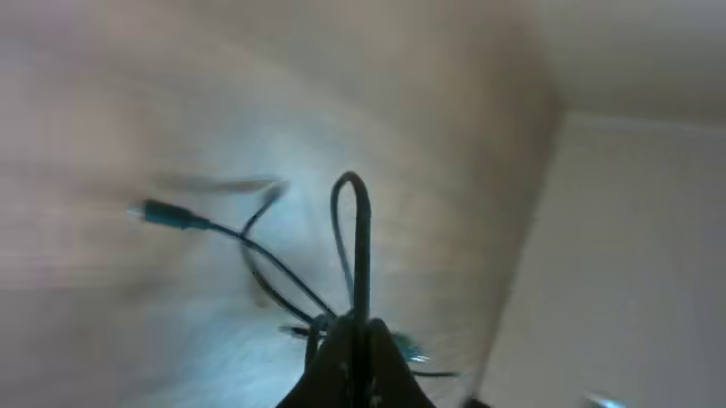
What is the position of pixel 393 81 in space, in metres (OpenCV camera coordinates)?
(0.027, -0.115, 0.341)

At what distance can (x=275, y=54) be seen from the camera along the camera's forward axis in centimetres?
24.2

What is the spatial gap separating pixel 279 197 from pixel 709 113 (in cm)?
81.2

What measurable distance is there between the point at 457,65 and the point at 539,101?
12.97 inches

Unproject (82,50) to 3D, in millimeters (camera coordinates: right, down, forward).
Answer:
(-128, -71, 166)

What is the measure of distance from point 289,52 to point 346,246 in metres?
0.177

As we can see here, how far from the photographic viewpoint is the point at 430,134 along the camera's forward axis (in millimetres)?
413

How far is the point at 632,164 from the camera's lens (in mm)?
742

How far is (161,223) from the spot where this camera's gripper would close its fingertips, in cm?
16.6

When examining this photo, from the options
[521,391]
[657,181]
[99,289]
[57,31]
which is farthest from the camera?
[521,391]

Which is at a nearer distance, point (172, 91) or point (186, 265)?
point (172, 91)

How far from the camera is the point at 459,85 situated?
437 mm

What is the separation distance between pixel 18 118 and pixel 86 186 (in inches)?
1.51

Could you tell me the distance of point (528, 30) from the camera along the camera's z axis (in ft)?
1.815

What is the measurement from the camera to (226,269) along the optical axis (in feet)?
0.832

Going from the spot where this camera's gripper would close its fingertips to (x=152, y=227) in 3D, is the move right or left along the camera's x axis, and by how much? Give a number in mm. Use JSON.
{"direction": "left", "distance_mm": 120}

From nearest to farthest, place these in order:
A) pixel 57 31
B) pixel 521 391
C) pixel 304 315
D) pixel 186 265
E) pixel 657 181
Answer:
pixel 57 31 → pixel 186 265 → pixel 304 315 → pixel 657 181 → pixel 521 391

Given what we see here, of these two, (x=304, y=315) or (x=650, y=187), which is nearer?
(x=304, y=315)

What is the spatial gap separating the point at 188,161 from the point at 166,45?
63mm

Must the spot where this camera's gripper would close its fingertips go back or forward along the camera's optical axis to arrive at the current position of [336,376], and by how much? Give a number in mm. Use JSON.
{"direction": "back", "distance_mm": 32}

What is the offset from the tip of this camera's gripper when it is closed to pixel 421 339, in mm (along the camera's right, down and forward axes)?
(84, 161, 437)

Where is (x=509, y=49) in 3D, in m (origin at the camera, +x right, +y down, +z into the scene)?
(0.207, -0.220, 0.517)

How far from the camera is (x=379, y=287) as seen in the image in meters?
0.410

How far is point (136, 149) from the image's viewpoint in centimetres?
19.3

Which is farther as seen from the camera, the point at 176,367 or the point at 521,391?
the point at 521,391

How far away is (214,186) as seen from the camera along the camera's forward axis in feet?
0.761

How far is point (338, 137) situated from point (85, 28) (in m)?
0.176
